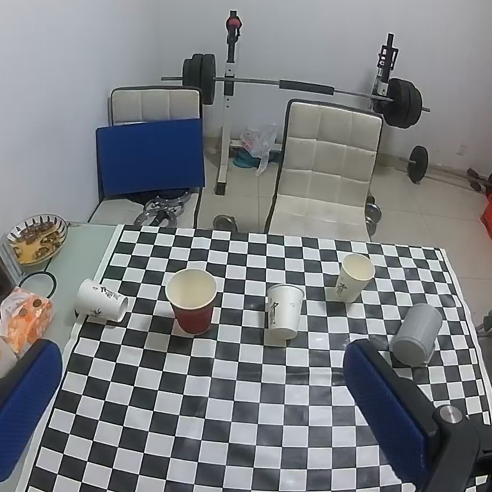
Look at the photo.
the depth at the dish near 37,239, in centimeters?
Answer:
82.2
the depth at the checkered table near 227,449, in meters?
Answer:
0.483
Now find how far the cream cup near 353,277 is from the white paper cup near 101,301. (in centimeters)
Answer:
49.5
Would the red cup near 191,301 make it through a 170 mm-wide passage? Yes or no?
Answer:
Yes.
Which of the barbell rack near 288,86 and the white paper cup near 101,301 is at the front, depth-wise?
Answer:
white paper cup
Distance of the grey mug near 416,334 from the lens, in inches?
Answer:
21.0
